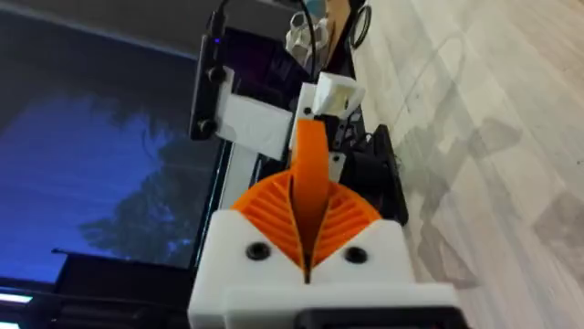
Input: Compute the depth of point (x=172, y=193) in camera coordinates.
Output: 2.38 m
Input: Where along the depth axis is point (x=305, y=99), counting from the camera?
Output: 0.34 m
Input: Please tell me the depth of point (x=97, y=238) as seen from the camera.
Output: 2.07 m
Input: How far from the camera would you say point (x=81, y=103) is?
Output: 2.52 m
